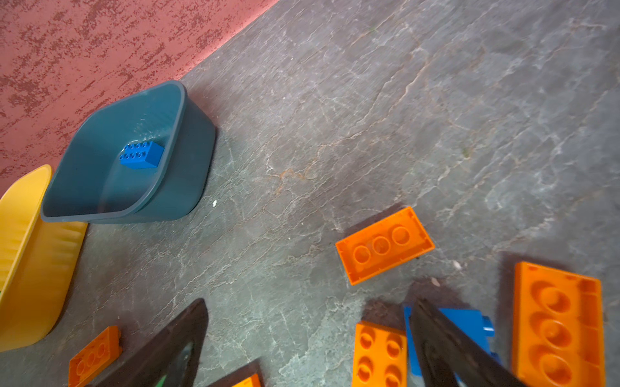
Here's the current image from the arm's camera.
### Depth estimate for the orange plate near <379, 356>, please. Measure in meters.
Roughly 0.137 m.

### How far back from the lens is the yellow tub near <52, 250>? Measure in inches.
Depth: 11.9 in.

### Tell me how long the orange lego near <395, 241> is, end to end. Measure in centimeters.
About 6.4 cm.

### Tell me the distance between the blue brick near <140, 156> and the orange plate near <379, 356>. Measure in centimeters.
Straight line: 36.5 cm.

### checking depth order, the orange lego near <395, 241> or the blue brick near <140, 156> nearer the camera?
Looks like the orange lego.

